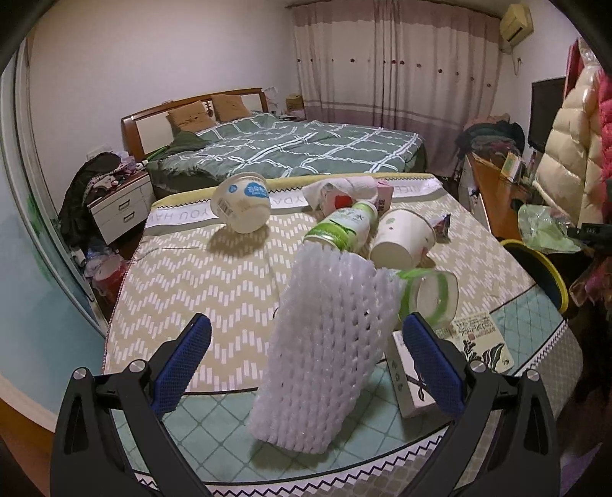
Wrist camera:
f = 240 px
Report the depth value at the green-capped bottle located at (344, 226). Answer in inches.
10.3 in

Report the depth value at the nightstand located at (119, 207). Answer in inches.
54.6 in

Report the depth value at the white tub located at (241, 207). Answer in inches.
11.9 in

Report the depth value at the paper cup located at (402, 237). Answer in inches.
9.7 in

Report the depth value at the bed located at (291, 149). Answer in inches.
53.5 in

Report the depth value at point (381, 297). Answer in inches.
6.1 in

